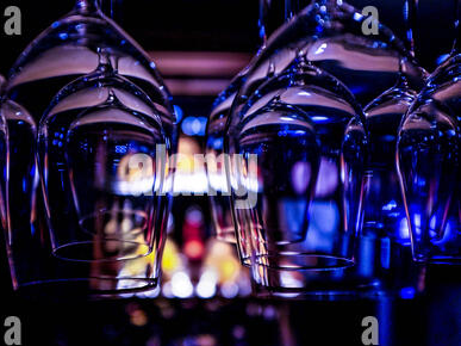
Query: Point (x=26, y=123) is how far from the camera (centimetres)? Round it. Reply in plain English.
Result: Looks like 49 cm.
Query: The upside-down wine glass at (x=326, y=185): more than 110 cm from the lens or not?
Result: no
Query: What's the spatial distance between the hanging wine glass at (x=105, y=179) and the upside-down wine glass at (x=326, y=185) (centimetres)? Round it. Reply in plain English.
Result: Roughly 11 cm.
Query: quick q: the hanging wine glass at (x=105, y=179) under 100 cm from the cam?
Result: yes
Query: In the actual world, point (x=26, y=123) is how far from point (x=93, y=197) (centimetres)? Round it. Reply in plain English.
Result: The distance is about 5 cm.
